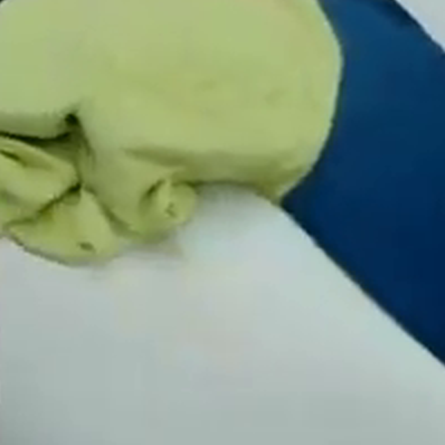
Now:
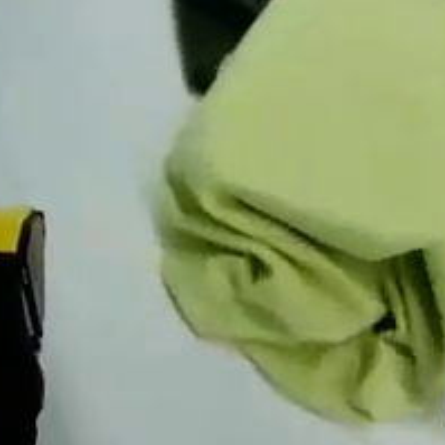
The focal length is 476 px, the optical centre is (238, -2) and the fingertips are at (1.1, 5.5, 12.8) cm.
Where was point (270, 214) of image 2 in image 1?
out of view
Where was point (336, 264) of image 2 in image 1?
[38, 148]
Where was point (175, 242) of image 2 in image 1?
out of view
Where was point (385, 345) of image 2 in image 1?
[83, 190]
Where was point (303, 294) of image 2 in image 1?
[22, 173]
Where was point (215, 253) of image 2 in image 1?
out of view
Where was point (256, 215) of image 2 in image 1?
out of view
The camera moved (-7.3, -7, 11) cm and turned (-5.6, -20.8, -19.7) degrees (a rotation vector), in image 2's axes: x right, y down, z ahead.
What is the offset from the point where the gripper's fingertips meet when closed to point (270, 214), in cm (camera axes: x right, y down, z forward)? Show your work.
Match in image 1: out of view, so can't triangulate
Depth by eye ~ 17.6 cm
Right of the camera ~ 1.3 cm
Down from the camera ~ 8.6 cm
Offset = (right, down, depth) - fingertips = (1.3, 8.6, 17.6) - (1.1, 5.5, 12.8) = (0.2, 3.1, 4.8) cm
Between the fingers? no
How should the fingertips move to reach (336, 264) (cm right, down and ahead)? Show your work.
Match in image 1: (38, 148)
Lens distortion: too large to triangulate
Depth by eye ~ 16.3 cm
Right of the camera ~ 3.8 cm
Down from the camera ~ 10.5 cm
Offset = (right, down, depth) - fingertips = (3.8, 10.5, 16.3) - (1.1, 5.5, 12.8) = (2.7, 5.0, 3.5) cm
Between the fingers? no
